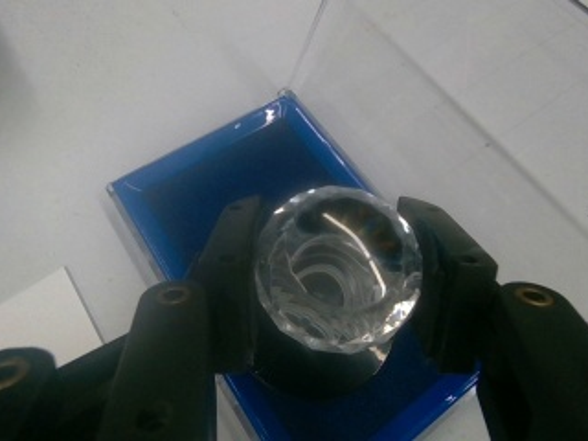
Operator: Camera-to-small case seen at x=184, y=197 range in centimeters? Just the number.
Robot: 15.4
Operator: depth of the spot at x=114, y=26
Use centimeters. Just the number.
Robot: 20.8
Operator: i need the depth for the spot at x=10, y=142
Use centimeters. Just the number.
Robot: 17.7
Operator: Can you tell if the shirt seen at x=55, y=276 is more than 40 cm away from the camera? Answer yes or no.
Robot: no shirt in view
